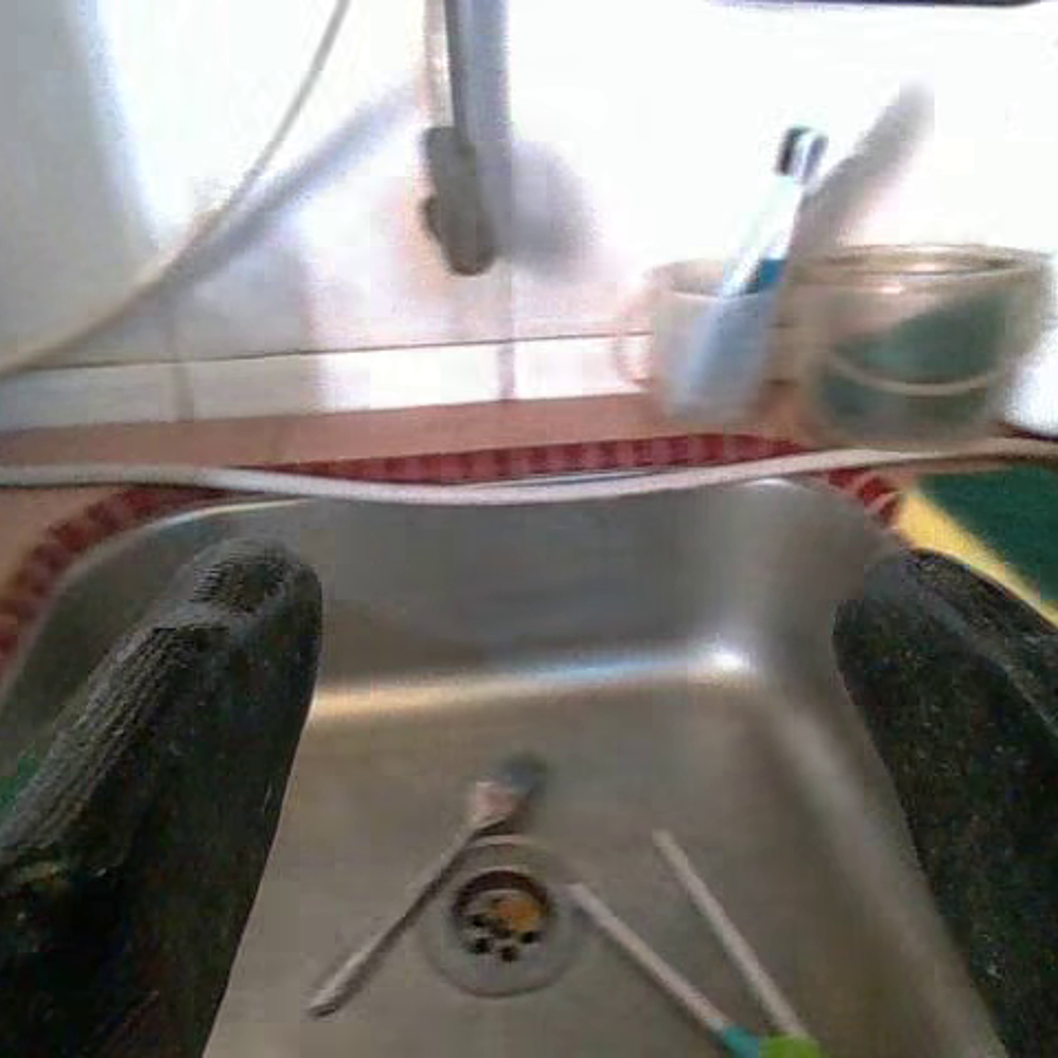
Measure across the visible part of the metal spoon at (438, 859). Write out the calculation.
Physical span: about 17.3 cm
Edge pixels: (306, 1007), (532, 757)
Apparent span = sqrt((532 - 306)^2 + (1007 - 757)^2) = 337 px
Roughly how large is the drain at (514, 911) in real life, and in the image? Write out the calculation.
Physical span: about 7.8 cm
Edge pixels: (463, 987), (553, 857)
Apparent span = sqrt((553 - 463)^2 + (987 - 857)^2) = 158 px
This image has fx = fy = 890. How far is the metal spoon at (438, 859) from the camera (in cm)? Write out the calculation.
Distance = focal length * physical span / apparent span = 890 * 17.3 / 337 = 45.7 cm
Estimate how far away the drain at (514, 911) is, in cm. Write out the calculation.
Distance = focal length * physical span / apparent span = 890 * 7.8 / 158 = 43.9 cm
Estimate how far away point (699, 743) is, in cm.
51.1
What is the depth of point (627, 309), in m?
0.528
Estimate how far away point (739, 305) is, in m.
0.465
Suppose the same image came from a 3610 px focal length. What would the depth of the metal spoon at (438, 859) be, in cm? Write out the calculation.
Distance = focal length * physical span / apparent span = 3610 * 17.3 / 337 = 185.3 cm
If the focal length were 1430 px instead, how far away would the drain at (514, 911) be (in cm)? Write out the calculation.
Distance = focal length * physical span / apparent span = 1430 * 7.8 / 158 = 70.6 cm
